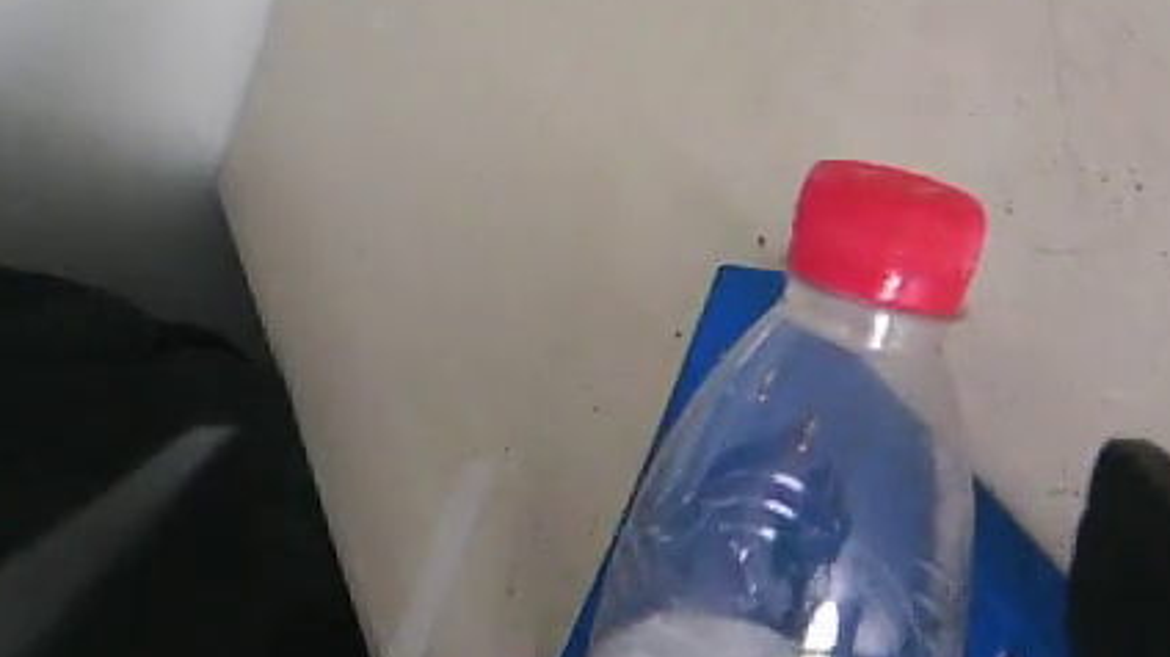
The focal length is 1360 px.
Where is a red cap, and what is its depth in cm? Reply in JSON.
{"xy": [887, 238], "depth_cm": 22.2}
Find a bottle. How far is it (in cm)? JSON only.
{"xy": [776, 647], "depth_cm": 21.3}
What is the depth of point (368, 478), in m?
0.556
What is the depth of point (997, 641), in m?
0.246
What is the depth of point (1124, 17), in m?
0.274
